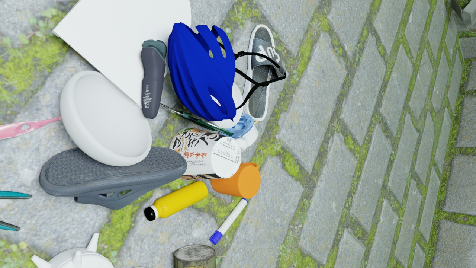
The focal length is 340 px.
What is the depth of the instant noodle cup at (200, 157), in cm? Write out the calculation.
Opposite edges: (169, 148), (239, 148)
Physical size across the line of sight ~ 15.4 cm
Size in pixels = 239 - 169 = 70 px
Depth = focal length * physical size / size in pixels = 340 * 15.4 / 70 = 74.8 cm
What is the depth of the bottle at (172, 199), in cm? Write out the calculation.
Opposite edges: (145, 216), (206, 186)
Physical size across the line of sight ~ 14.6 cm
Size in pixels = sqrt((206 - 145)**2 + (216 - 186)**2) = 68 px
Depth = focal length * physical size / size in pixels = 340 * 14.6 / 68 = 73.0 cm
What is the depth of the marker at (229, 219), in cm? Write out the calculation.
Opposite edges: (246, 199), (211, 242)
Physical size across the line of sight ~ 14.2 cm
Size in pixels = sqrt((246 - 211)**2 + (242 - 199)**2) = 55 px
Depth = focal length * physical size / size in pixels = 340 * 14.2 / 55 = 87.8 cm
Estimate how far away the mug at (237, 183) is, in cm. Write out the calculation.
Opposite edges: (210, 180), (260, 180)
Physical size across the line of sight ~ 12.3 cm
Size in pixels = 260 - 210 = 50 px
Depth = focal length * physical size / size in pixels = 340 * 12.3 / 50 = 83.6 cm
